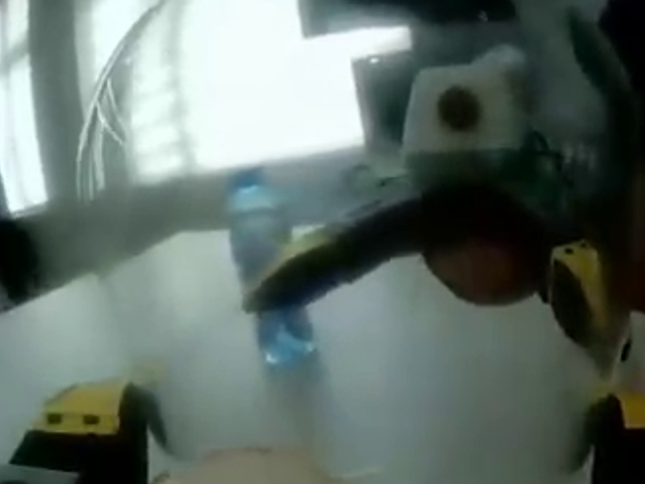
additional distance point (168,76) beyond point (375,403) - 1.32 metres
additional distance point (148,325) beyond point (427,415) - 0.33 metres
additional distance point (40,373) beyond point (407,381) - 0.14 metres
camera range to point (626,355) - 0.31 metres
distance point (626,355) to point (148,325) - 0.68 metres
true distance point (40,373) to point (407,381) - 0.54 metres
